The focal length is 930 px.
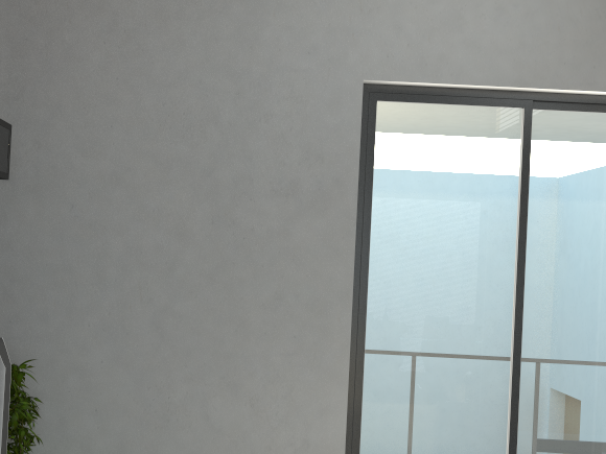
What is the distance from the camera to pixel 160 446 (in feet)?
17.5

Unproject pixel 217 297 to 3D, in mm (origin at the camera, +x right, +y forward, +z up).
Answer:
(-498, 5391, -416)

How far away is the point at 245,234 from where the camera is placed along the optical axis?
5411 millimetres

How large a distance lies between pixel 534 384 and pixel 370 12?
7.91 ft

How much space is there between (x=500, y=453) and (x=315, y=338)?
1.31 metres

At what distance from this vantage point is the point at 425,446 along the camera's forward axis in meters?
5.54

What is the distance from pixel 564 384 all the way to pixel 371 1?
8.34 feet

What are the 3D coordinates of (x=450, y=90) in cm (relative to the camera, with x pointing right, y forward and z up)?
(88, 562, 81)

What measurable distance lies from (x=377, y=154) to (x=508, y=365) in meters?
1.47

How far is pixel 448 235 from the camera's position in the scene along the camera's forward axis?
5594 millimetres

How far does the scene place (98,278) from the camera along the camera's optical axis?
17.5 feet

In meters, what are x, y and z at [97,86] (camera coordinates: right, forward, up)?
(-1.21, 5.39, 0.83)

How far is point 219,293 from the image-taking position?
5390mm

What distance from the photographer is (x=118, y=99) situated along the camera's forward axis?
5.39 meters

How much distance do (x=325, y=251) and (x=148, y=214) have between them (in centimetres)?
106

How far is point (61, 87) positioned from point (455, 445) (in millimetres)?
3145

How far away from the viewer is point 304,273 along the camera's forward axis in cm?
543

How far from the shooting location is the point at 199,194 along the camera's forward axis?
17.7ft
